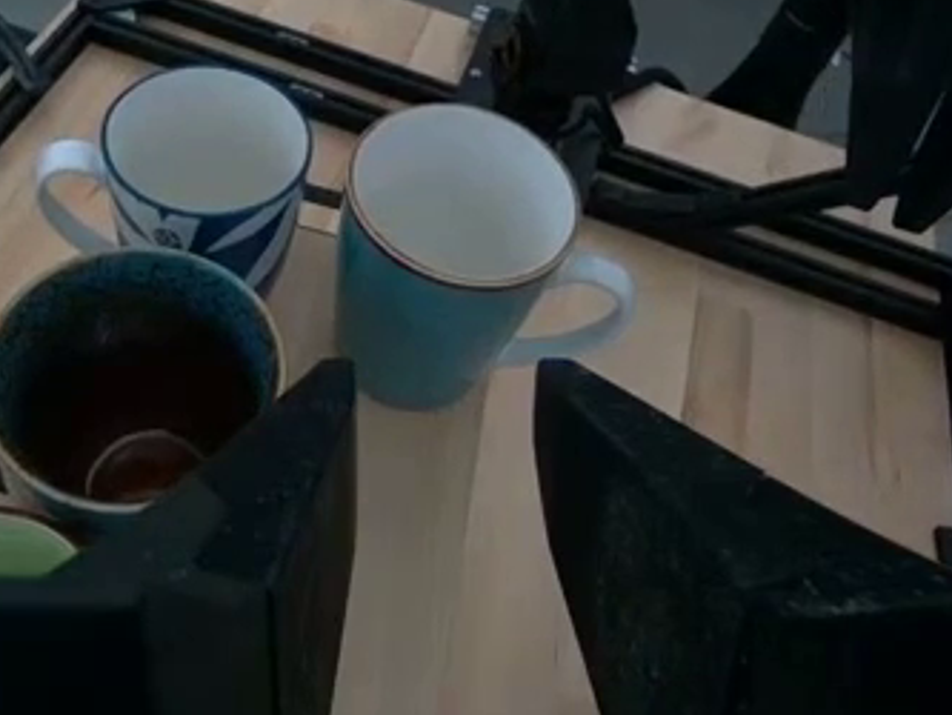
Which side of the frame should the arm head for if it wants to avoid the pale handle at column 67, row 158: left or right? -> right
With y measured downward from the top of the image, whose center has the lower y number, the pale handle at column 67, row 158 or the dark brown mug at column 130, row 370? -> the pale handle
